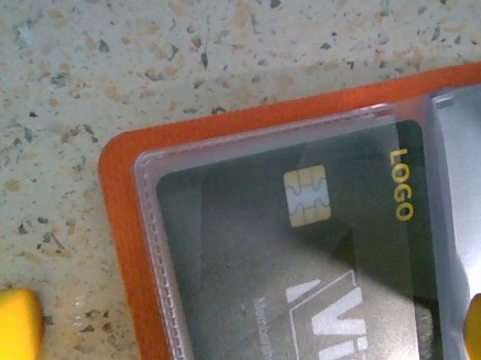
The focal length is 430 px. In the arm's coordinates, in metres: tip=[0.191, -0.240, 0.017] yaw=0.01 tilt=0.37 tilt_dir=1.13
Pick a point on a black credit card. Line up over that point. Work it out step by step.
Black credit card: at (293, 241)
Going straight down, the gripper lands at: (251, 315)
Offset right in the image ≈ 0.008 m
Offset up in the image ≈ 0.018 m
Image right, in the arm's axes = (cos(yaw), sin(yaw)) = (cos(0.01), sin(0.01)) = (1.000, 0.010)
Image up, in the arm's axes = (-sin(yaw), cos(yaw)) = (-0.010, 1.000)
Move = offset right * image right + offset up * image up = 0.008 * (1.000, 0.010) + 0.018 * (-0.010, 1.000) = (0.008, 0.018) m
Goal = tip + move = (0.191, -0.240) + (0.008, 0.018) = (0.199, -0.222) m
Length of the move = sqrt(0.008^2 + 0.018^2) = 0.01970 m
Lined up before the move (within 0.02 m)? 0.01970 < 0.02, so yes
